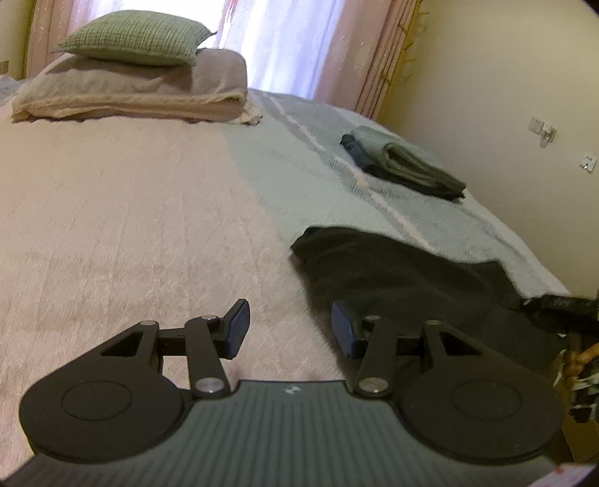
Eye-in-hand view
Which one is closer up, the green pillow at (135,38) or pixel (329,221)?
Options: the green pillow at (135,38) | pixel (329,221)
pixel (329,221)
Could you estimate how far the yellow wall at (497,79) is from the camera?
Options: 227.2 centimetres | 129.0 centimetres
129.0 centimetres
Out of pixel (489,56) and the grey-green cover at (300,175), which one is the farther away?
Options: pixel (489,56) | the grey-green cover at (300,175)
pixel (489,56)
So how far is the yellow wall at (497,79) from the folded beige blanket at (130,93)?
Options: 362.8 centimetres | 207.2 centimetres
207.2 centimetres
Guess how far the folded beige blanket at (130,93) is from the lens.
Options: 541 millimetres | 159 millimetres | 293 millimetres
541 millimetres
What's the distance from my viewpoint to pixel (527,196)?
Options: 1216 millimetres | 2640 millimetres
1216 millimetres
